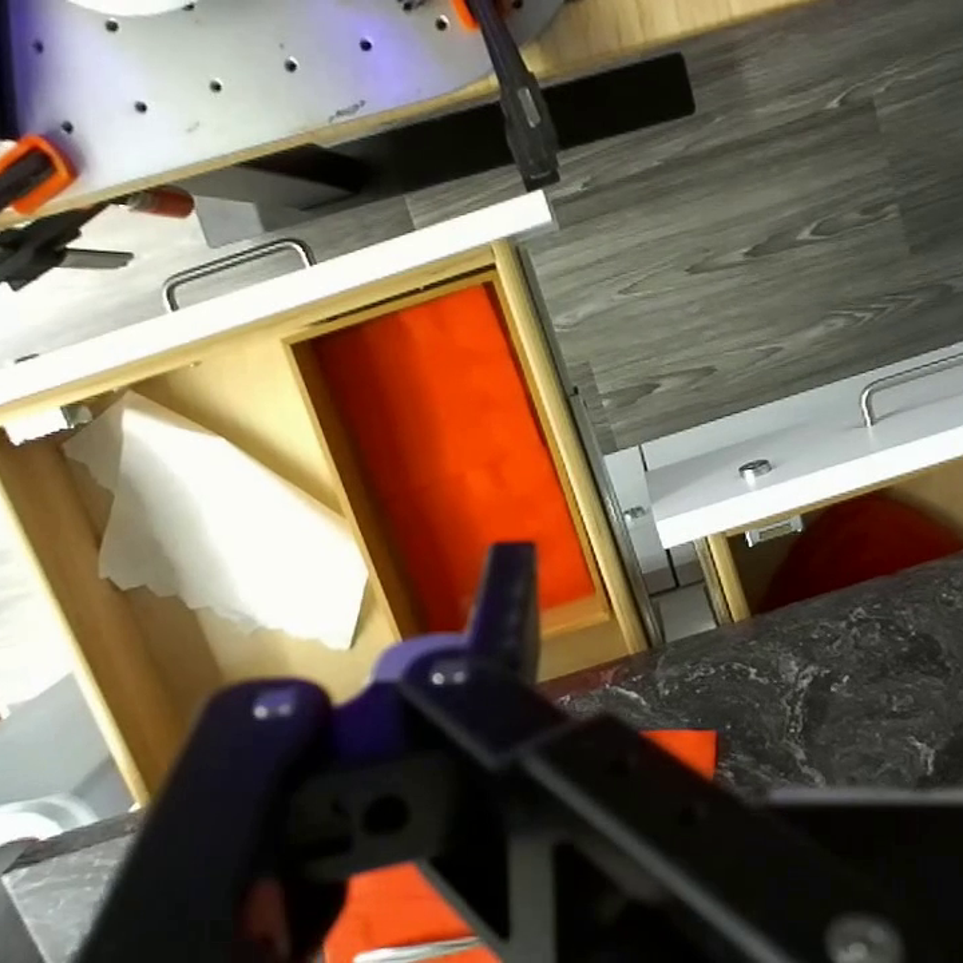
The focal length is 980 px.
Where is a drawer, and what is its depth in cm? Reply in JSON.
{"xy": [333, 379], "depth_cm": 70.5}
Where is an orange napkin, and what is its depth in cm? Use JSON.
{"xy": [399, 914], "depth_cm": 64.0}
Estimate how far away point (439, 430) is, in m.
0.715
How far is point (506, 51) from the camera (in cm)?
49.0
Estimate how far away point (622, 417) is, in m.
1.486
